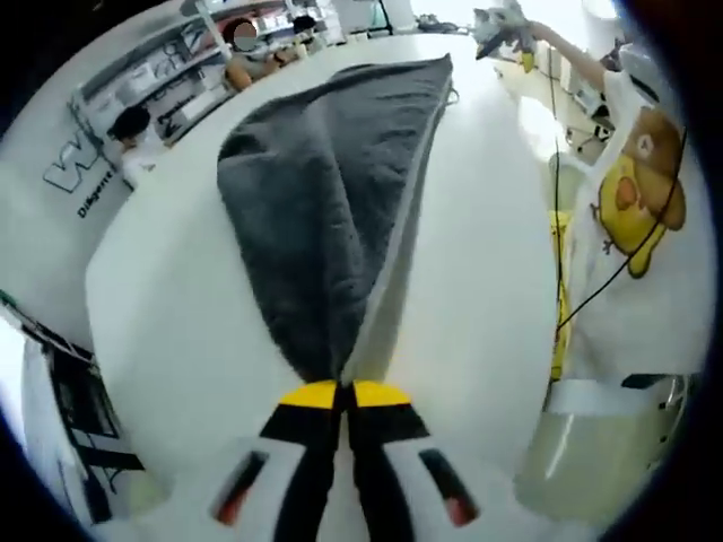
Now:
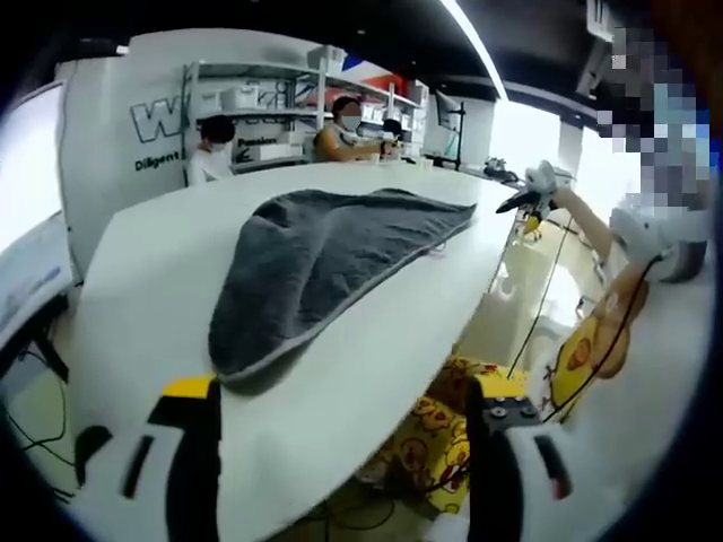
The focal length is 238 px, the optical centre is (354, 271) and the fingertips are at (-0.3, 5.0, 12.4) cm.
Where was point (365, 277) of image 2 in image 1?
[406, 156]
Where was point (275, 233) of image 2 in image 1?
[261, 163]
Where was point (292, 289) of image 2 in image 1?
[337, 223]
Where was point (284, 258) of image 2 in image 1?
[297, 181]
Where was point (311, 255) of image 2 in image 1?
[331, 162]
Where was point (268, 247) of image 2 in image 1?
[266, 184]
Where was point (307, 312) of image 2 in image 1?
[371, 231]
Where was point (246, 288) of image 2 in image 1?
[281, 247]
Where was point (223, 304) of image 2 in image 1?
[263, 285]
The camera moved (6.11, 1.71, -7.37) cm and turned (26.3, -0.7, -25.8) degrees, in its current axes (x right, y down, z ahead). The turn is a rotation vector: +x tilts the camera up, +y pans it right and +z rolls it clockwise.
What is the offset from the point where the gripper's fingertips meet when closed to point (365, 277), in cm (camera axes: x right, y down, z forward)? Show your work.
Match in image 1: (406, 156)
Lens distortion: too large to triangulate
Estimated depth ~ 30.1 cm
Right of the camera = (x - centre x) * depth / focal length = (365 - 354) * 30.1 / 238 = 1.4 cm
Down from the camera = (y - centre y) * depth / focal length = (277 - 271) * 30.1 / 238 = 0.8 cm
From the fingertips = (right, down, depth) - fingertips = (1.4, 0.8, 30.1) - (-0.3, 5.0, 12.4) = (1.7, -4.2, 17.7) cm
Would closing now pinch that exact spot? no
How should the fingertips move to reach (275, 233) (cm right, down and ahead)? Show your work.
Match in image 1: (261, 163)
Lens distortion: too large to triangulate
Estimated depth ~ 33.4 cm
Right of the camera ~ -11.7 cm
Down from the camera ~ -5.7 cm
From the fingertips = (right, down, depth) - fingertips = (-11.7, -5.7, 33.4) - (-0.3, 5.0, 12.4) = (-11.4, -10.7, 21.0) cm
Would closing now pinch that exact spot? no
